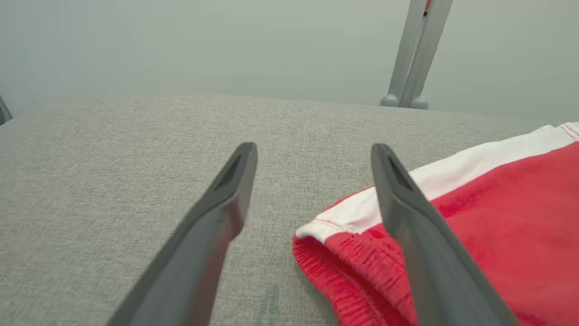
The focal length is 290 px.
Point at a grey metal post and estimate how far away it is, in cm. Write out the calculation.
Pixel: (429, 22)
Edge pixels: (407, 14), (444, 24)
Apparent size = √((444 - 407)² + (24 - 14)²) = 38 px
Real size ≈ 7.8 cm
Distance = focal length · real size / apparent size = 290 · 7.8 / 38 = 59.5 cm
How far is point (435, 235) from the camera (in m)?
0.07
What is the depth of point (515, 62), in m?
0.59
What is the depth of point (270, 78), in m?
0.64
